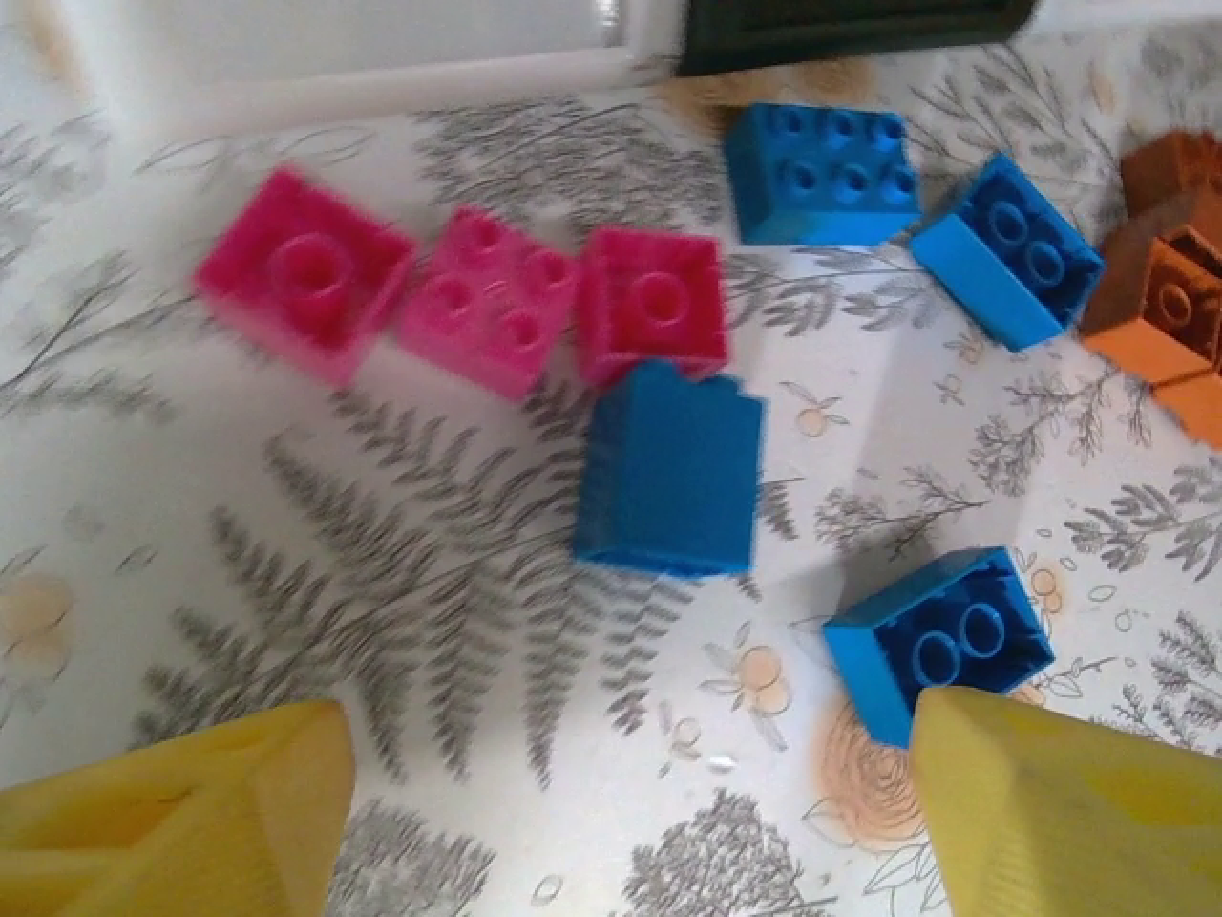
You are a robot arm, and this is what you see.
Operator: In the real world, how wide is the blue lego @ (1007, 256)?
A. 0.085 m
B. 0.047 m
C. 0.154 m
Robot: B
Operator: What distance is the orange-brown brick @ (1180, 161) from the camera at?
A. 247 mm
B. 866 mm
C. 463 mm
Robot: A
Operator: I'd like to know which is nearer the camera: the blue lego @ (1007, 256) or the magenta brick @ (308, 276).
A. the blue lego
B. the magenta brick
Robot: B
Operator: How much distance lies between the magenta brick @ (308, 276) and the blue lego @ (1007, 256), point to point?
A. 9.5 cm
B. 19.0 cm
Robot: B
